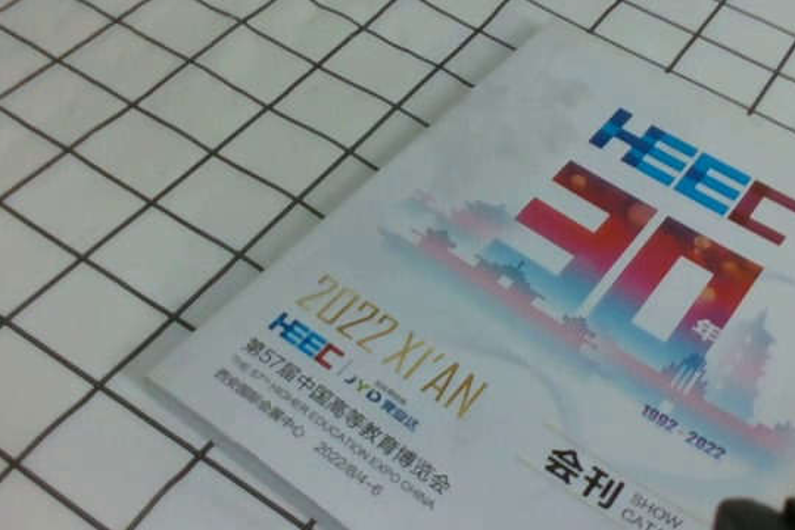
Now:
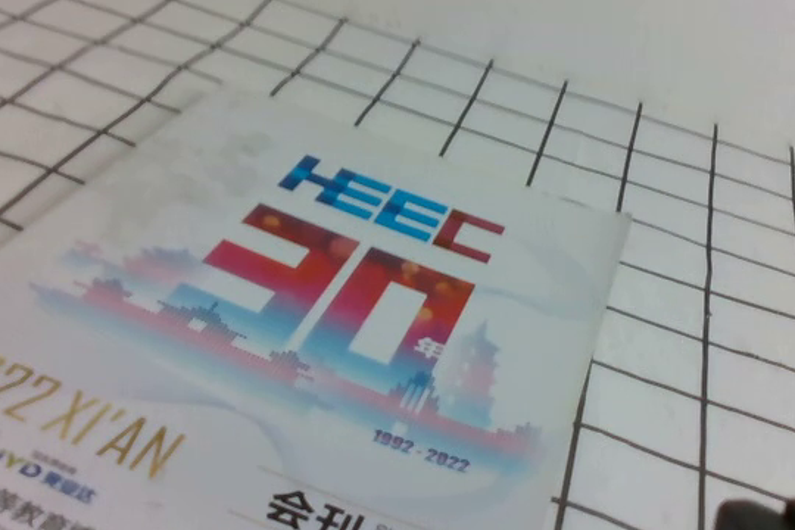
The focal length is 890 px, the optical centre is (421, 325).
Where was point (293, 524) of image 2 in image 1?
[565, 479]
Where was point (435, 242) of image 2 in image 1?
[730, 216]
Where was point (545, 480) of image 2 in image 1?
[791, 479]
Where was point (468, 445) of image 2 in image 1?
[727, 434]
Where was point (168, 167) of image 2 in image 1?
[494, 114]
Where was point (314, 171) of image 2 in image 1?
[624, 127]
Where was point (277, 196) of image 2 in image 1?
[586, 153]
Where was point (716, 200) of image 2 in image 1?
out of view
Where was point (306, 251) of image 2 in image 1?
[607, 215]
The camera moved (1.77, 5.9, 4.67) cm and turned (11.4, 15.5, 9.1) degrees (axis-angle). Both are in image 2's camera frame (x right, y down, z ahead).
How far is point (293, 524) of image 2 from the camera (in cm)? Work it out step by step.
Match in image 1: (565, 479)
Lens distortion: small
With the camera's turn undone = (565, 479) rotated by (-11.4, -15.5, -9.1) degrees = (362, 661)
Disparity in y = 661 - 524 = 137 px
Pixels from centre = 661 - 325 = 336 px
Depth = (focal length * move down - pixels from centre * move ahead) / disparity = (890 * 5.9 - 336 * 4.67) / 137 = (5251 - 1569.12) / 137 = 3681.88 / 137 = 26.9 cm
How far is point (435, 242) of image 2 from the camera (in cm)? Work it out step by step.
Match in image 1: (730, 216)
Lens distortion: small
With the camera's turn undone = (730, 216) rotated by (-11.4, -15.5, -9.1) degrees = (471, 369)
Disparity in y = 369 - 242 = 127 px
Pixels from centre = 369 - 325 = 44 px
Depth = (focal length * move down - pixels from centre * move ahead) / disparity = (890 * 5.9 - 44 * 4.67) / 127 = (5251 - 205.48) / 127 = 5045.52 / 127 = 39.7 cm
